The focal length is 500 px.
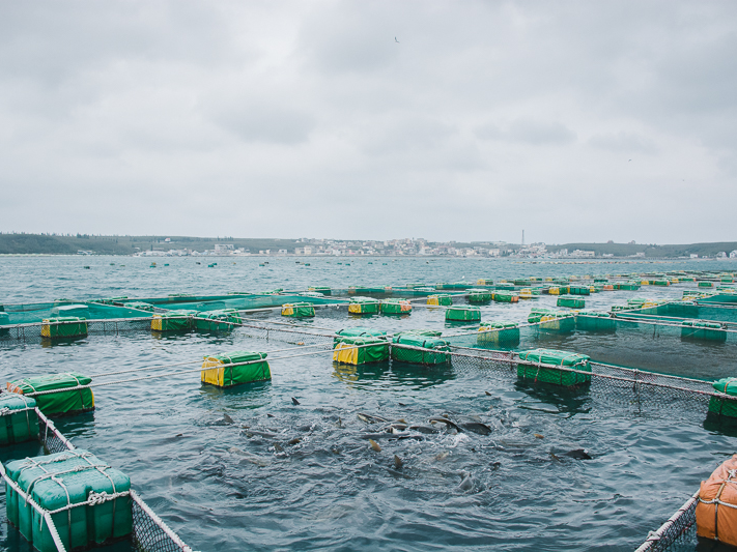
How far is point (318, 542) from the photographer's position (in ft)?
33.4

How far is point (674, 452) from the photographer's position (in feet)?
48.4

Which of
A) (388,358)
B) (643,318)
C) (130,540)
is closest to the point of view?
(130,540)

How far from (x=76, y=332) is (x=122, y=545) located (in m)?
26.8

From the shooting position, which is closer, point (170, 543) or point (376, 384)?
point (170, 543)

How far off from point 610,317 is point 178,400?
85.1ft

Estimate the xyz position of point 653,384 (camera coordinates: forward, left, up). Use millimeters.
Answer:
(16284, -9333, -3574)

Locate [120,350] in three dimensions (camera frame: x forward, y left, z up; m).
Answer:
(28.90, 14.37, -4.35)

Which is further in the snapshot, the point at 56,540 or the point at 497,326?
the point at 497,326

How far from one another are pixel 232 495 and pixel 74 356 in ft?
65.0

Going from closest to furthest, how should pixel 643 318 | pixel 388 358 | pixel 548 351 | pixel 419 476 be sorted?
pixel 419 476 → pixel 548 351 → pixel 388 358 → pixel 643 318

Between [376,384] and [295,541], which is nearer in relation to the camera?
[295,541]

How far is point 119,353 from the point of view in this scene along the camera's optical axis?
2809 centimetres

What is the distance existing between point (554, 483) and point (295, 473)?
653 cm

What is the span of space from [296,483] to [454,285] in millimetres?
61248

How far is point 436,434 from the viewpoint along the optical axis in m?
15.3

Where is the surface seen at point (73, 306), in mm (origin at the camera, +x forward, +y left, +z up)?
(35460, 21023, -2165)

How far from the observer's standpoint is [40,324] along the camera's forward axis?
30.7 meters

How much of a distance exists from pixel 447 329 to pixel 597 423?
67.0ft

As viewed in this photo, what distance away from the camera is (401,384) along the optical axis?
21776 millimetres

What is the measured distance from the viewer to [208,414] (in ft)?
57.0

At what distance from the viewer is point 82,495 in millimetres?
8941

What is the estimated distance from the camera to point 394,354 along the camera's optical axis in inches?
1003
